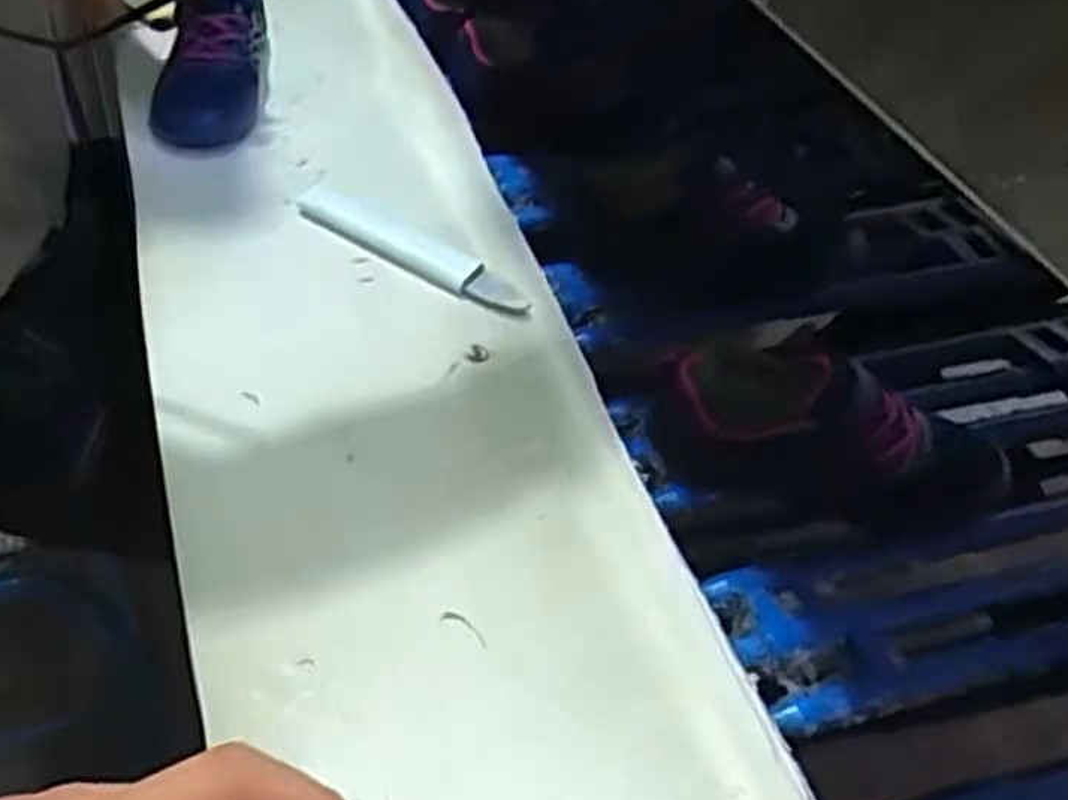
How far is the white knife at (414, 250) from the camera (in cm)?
67.1
